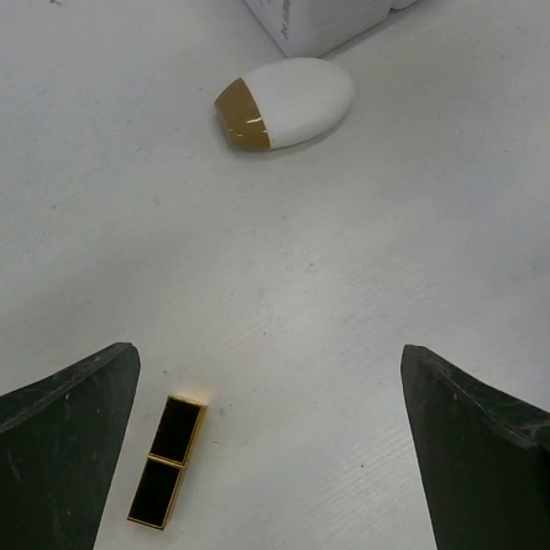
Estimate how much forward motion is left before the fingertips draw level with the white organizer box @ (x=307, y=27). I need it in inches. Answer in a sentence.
Looking down the gripper's axis, the fingertips are behind the white organizer box @ (x=307, y=27) by 10.6 in.
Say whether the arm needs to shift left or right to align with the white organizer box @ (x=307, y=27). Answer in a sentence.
Measured against the claw, the white organizer box @ (x=307, y=27) lies right.
